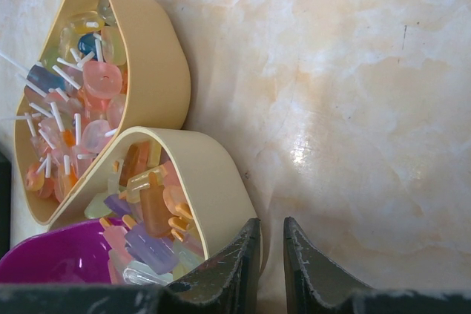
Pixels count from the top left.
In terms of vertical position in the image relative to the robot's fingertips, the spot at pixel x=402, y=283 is further down.
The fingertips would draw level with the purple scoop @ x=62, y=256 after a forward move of 1.4cm.
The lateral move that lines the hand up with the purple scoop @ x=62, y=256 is 13.5cm to the left.
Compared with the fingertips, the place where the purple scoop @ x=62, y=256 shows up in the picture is lower.
